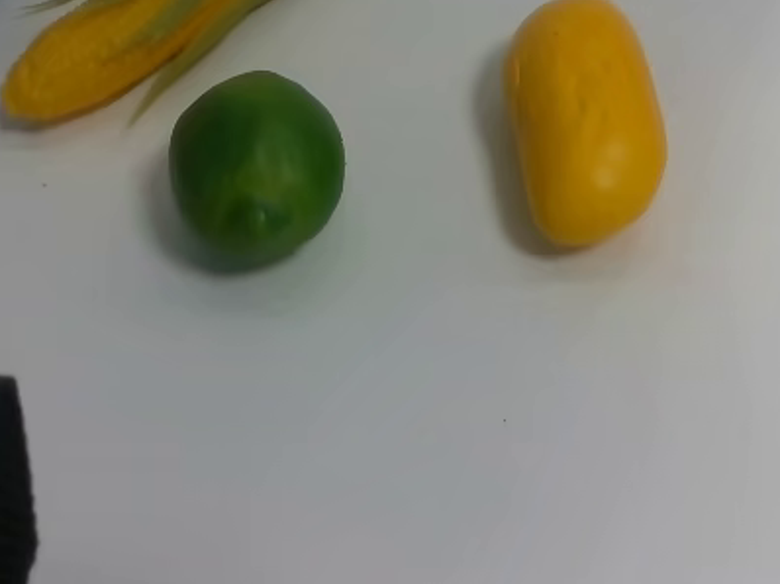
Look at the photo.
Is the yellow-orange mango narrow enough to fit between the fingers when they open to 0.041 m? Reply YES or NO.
NO
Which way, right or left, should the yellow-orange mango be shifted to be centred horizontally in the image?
Left
